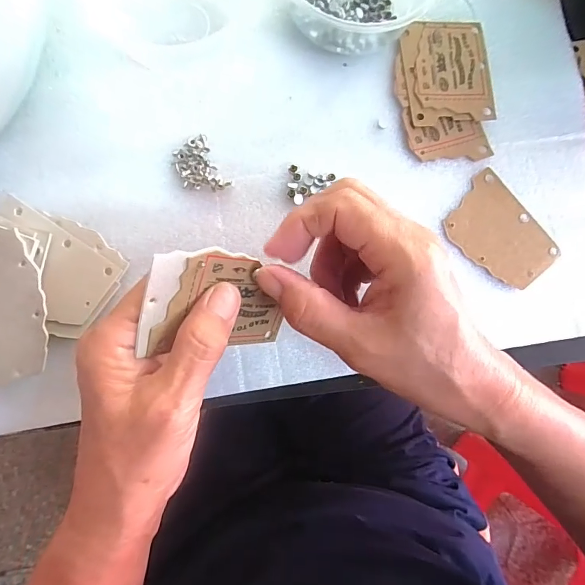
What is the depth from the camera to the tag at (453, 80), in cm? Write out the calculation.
Edges: (431, 21), (431, 126)
Real size across the line of sight ≈ 7.5 cm
Size in the image = 126 - 21 = 105 px
Focal length ≈ 400 px
Depth = focal length · real size / size in the image = 400 · 7.5 / 105 = 28.6 cm
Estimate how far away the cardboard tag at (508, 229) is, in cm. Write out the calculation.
Edges: (472, 177), (550, 266)
Real size across the line of sight ≈ 8.1 cm
Size in the image = √((550 - 472)² + (266 - 177)²) = 118 px
Depth = focal length · real size / size in the image = 400 · 8.1 / 118 = 27.5 cm
